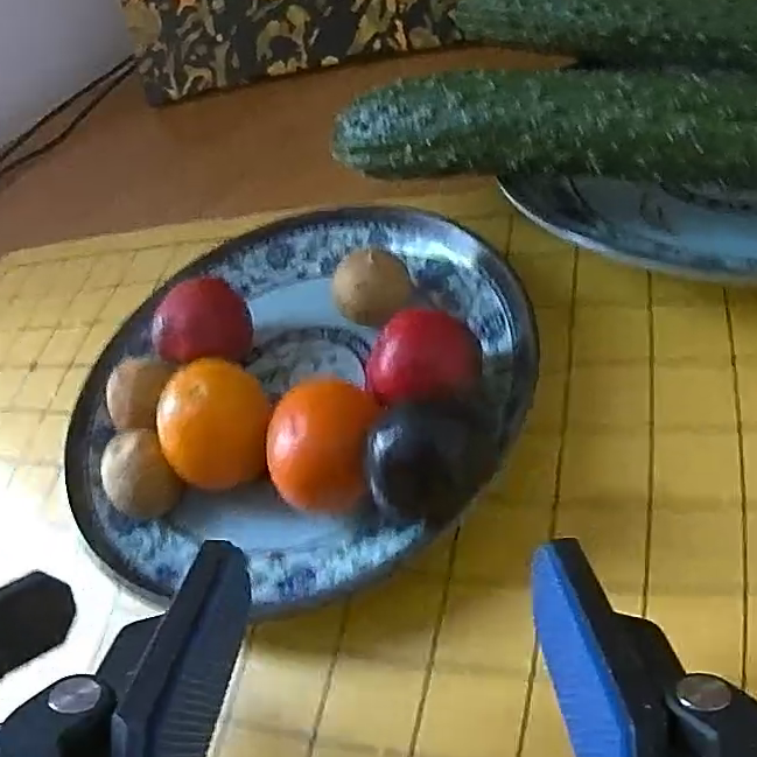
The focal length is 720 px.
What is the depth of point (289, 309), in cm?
24.0
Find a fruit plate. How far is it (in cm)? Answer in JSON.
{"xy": [517, 319], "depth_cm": 19.5}
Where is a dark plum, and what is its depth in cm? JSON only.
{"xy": [420, 458], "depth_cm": 15.0}
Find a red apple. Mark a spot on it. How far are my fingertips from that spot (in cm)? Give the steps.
Where the fingertips would meet: pixel (400, 568), depth ~ 12.9 cm
Red apple: pixel (423, 354), depth ~ 17.3 cm
Ahead = object depth - fingertip depth = 17.3 - 12.9 = 4.4 cm
Right of the fingertips ~ 0.6 cm
Down from the fingertips ~ -4.1 cm
Distance = sqrt(ahead**2 + right**2 + down**2) = sqrt(4.4**2 + 0.6**2 + (-4.1)**2) = 6.0 cm
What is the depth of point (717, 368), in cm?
18.4
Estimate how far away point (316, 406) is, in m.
0.170
